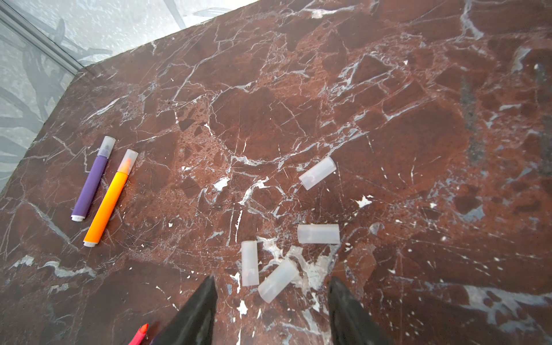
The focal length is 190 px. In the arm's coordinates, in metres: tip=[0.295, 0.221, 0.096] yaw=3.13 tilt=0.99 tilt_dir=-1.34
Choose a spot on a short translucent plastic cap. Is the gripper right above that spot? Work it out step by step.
Short translucent plastic cap: at (325, 168)
Where the gripper would land: (304, 284)
Error right in the picture ≈ 0.029 m
Error up in the picture ≈ 0.095 m
Picture right, in the arm's axes = (cos(yaw), sin(yaw)) = (cos(3.13), sin(3.13)) = (-1.000, 0.012)
Picture up, in the arm's axes = (-sin(yaw), cos(yaw)) = (-0.012, -1.000)
Move = error right × picture right + error up × picture up = 0.029 × (-1.000, 0.012) + 0.095 × (-0.012, -1.000) = (-0.030, -0.095) m
New position = tip + move = (0.295, 0.221) + (-0.030, -0.095) = (0.265, 0.126) m
Length of the move = √((-0.030)² + (-0.095)²) = 0.100 m
Lined up (within 0.02 m)? 0.100 ≥ 0.02, so no
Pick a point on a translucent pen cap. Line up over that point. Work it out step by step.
Translucent pen cap: at (131, 155)
Where the gripper would land: (304, 284)
Error right in the picture ≈ -0.255 m
Error up in the picture ≈ 0.163 m
Picture right, in the arm's axes = (cos(yaw), sin(yaw)) = (cos(3.13), sin(3.13)) = (-1.000, 0.012)
Picture up, in the arm's axes = (-sin(yaw), cos(yaw)) = (-0.012, -1.000)
Move = error right × picture right + error up × picture up = -0.255 × (-1.000, 0.012) + 0.163 × (-0.012, -1.000) = (0.253, -0.166) m
New position = tip + move = (0.295, 0.221) + (0.253, -0.166) = (0.548, 0.055) m
Length of the move = √(0.253² + (-0.166)²) = 0.303 m
Lined up before moving (within 0.02 m)? 0.303 ≥ 0.02, so no
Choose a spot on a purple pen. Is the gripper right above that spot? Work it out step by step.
Purple pen: at (100, 162)
Where the gripper would land: (304, 284)
Error right in the picture ≈ -0.322 m
Error up in the picture ≈ 0.162 m
Picture right, in the arm's axes = (cos(yaw), sin(yaw)) = (cos(3.13), sin(3.13)) = (-1.000, 0.012)
Picture up, in the arm's axes = (-sin(yaw), cos(yaw)) = (-0.012, -1.000)
Move = error right × picture right + error up × picture up = -0.322 × (-1.000, 0.012) + 0.162 × (-0.012, -1.000) = (0.320, -0.166) m
New position = tip + move = (0.295, 0.221) + (0.320, -0.166) = (0.615, 0.055) m
Length of the move = √(0.320² + (-0.166)²) = 0.360 m
Lined up (within 0.02 m)? 0.360 ≥ 0.02, so no
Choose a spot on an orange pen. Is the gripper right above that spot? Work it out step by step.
Orange pen: at (104, 212)
Where the gripper would land: (304, 284)
Error right in the picture ≈ -0.268 m
Error up in the picture ≈ 0.079 m
Picture right, in the arm's axes = (cos(yaw), sin(yaw)) = (cos(3.13), sin(3.13)) = (-1.000, 0.012)
Picture up, in the arm's axes = (-sin(yaw), cos(yaw)) = (-0.012, -1.000)
Move = error right × picture right + error up × picture up = -0.268 × (-1.000, 0.012) + 0.079 × (-0.012, -1.000) = (0.267, -0.082) m
New position = tip + move = (0.295, 0.221) + (0.267, -0.082) = (0.562, 0.139) m
Length of the move = √(0.267² + (-0.082)²) = 0.279 m
Lined up (within 0.02 m)? 0.279 ≥ 0.02, so no
